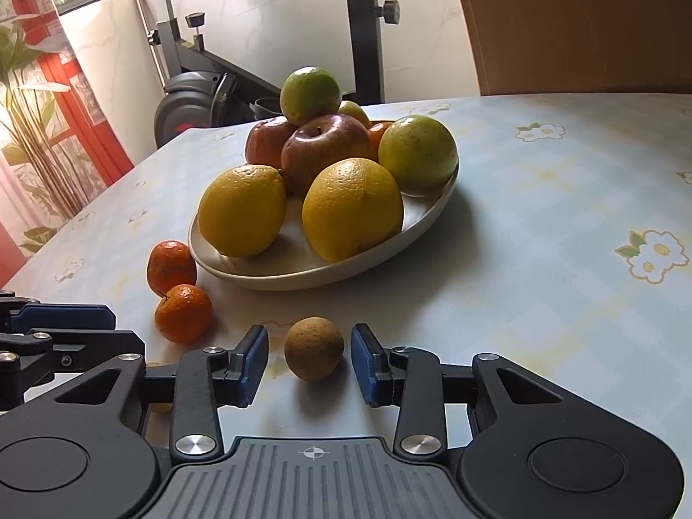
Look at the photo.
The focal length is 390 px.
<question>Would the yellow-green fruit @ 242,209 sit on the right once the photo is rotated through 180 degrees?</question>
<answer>Yes.</answer>
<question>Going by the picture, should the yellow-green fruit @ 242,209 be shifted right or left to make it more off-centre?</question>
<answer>Left.</answer>
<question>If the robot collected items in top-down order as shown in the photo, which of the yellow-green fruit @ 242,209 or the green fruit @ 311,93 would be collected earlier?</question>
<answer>The green fruit.</answer>
